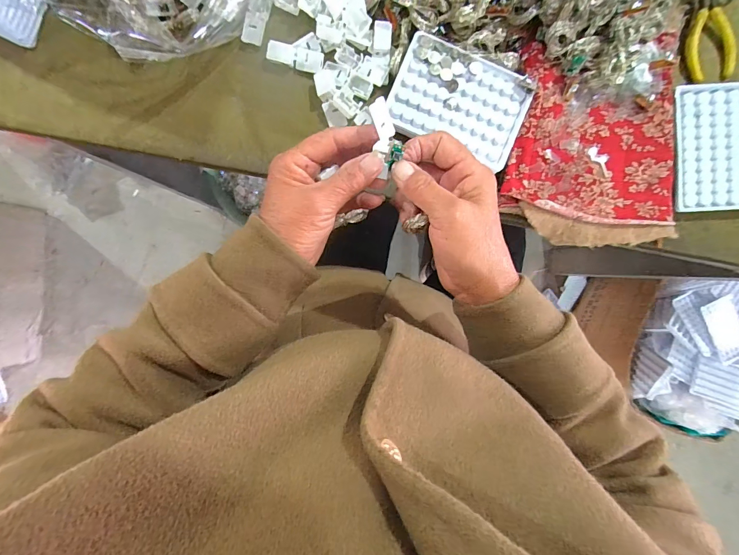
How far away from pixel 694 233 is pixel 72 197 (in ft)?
4.552

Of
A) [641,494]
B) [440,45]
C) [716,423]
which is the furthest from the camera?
[716,423]

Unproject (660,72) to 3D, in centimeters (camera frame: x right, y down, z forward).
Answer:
(28.9, -20.3, 34.3)

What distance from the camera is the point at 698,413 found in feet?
2.513

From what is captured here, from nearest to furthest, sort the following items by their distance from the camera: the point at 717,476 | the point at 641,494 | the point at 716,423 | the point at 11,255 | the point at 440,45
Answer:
1. the point at 641,494
2. the point at 440,45
3. the point at 716,423
4. the point at 11,255
5. the point at 717,476

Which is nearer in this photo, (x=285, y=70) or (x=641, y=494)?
(x=641, y=494)

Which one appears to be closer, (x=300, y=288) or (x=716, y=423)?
(x=300, y=288)

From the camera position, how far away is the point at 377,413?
0.187m

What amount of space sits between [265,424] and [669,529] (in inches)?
9.69

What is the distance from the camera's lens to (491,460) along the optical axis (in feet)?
0.574

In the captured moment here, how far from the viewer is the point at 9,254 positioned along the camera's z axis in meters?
0.896

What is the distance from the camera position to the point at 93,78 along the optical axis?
1.129 feet

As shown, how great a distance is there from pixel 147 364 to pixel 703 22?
23.82 inches

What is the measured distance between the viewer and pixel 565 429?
0.823ft

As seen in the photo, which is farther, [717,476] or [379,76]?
[717,476]

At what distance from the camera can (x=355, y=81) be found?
348mm

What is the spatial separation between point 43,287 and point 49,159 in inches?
14.34

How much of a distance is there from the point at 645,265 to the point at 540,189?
528 mm

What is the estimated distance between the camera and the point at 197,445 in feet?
0.523

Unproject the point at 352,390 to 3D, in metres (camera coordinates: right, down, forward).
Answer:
(-0.010, 0.067, 0.205)

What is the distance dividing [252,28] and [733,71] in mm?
500

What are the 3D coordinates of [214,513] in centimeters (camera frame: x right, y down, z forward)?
(-6.6, 10.1, 14.9)

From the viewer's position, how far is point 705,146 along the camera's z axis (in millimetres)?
359
